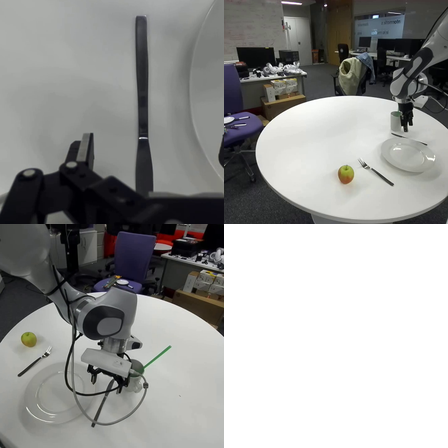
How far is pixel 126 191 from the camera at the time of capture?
0.292 ft

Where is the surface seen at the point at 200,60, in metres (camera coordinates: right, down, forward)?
(0.077, -0.045, 0.203)

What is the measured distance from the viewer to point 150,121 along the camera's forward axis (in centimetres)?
22.3

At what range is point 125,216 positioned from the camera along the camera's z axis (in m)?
0.077

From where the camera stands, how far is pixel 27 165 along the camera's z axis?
0.224 meters

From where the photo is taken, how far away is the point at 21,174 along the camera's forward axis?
0.352 feet

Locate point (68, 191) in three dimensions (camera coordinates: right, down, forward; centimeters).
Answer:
(-2.0, 3.7, 10.7)

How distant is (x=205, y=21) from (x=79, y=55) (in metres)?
0.115

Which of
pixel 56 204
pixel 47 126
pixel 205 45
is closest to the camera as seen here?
pixel 56 204

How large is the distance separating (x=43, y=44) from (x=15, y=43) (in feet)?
0.085

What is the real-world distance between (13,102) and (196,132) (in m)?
0.171

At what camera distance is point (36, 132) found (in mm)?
223

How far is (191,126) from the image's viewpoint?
22.3 cm

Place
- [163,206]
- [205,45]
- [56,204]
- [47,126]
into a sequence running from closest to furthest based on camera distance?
[163,206] → [56,204] → [205,45] → [47,126]

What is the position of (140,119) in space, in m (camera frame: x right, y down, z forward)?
(0.027, 0.007, 0.223)

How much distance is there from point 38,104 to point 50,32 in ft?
0.225

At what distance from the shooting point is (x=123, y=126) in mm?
223

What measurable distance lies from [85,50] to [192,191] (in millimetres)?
170

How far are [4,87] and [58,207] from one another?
15.5cm

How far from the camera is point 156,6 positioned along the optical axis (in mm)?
219

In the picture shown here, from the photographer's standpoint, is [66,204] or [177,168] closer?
[66,204]

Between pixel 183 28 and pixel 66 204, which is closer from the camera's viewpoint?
pixel 66 204

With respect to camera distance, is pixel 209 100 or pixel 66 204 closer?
pixel 66 204
